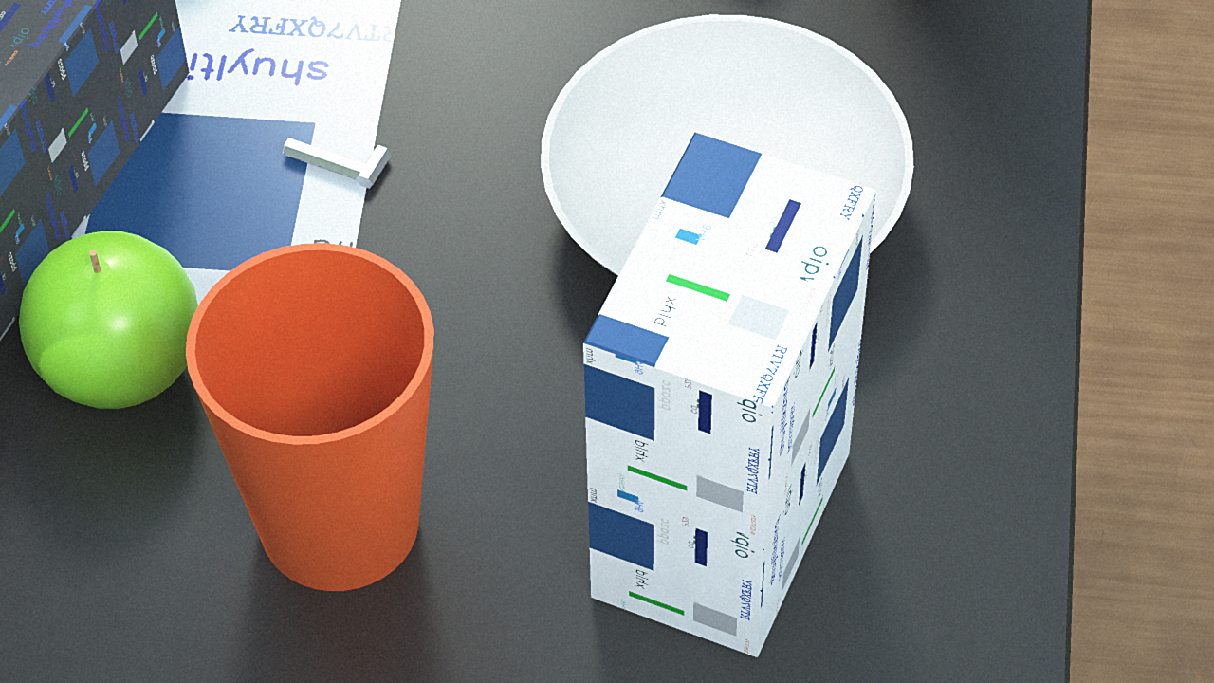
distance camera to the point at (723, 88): 113.5 cm
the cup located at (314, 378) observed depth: 100.9 cm
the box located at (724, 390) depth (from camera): 87.6 cm
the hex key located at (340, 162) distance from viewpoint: 111.9 cm
